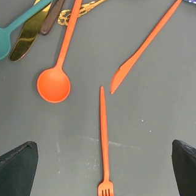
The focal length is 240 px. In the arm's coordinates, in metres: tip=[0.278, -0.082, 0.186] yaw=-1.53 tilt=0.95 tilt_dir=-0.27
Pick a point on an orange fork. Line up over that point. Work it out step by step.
Orange fork: at (103, 122)
Spot straight below the gripper: (53, 132)
Offset right in the picture ≈ 0.069 m
Offset up in the picture ≈ 0.012 m
Picture right, in the arm's axes = (cos(yaw), sin(yaw)) = (cos(-1.53), sin(-1.53)) = (0.041, -0.999)
Picture up, in the arm's axes = (-sin(yaw), cos(yaw)) = (0.999, 0.041)
Move = offset right · picture right + offset up · picture up = 0.069 · (0.041, -0.999) + 0.012 · (0.999, 0.041) = (0.015, -0.068) m
New position = tip + move = (0.278, -0.082) + (0.015, -0.068) = (0.293, -0.150) m
Length of the move = √(0.015² + (-0.068)²) = 0.070 m
Lined up before moving (within 0.02 m)? 0.070 ≥ 0.02, so no
